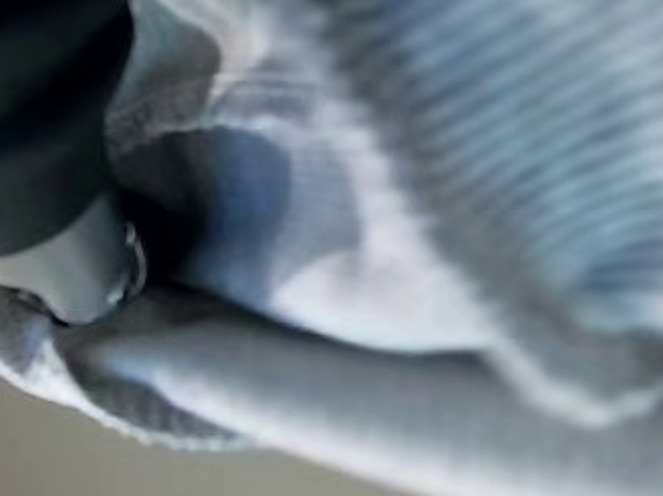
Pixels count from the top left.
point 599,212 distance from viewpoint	8.1 cm
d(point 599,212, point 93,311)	7.6 cm
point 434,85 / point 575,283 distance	3.1 cm
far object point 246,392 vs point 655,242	point 246,392
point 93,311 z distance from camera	10.4 cm
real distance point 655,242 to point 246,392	6.3 cm
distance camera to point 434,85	7.8 cm
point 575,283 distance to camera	8.6 cm
